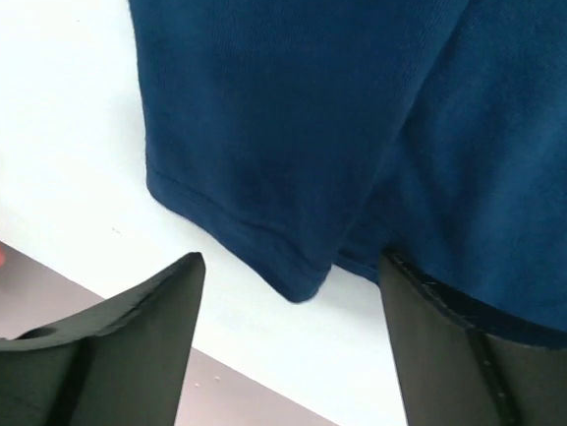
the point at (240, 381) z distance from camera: 13.8 inches
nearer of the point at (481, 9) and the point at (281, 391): the point at (481, 9)
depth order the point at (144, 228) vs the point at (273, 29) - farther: the point at (144, 228)
